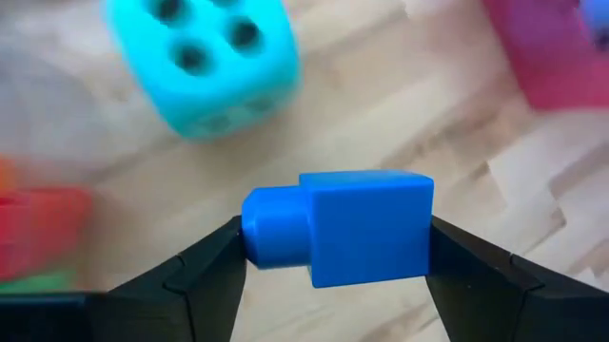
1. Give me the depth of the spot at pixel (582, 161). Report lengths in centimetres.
27.6 centimetres
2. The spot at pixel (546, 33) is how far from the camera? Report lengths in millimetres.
224 millimetres
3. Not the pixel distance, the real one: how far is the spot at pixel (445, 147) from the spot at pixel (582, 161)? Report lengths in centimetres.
13.8 centimetres
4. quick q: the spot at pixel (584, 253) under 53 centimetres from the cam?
yes
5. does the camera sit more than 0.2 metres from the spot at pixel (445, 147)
yes
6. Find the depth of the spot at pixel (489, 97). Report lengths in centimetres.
26.1 centimetres
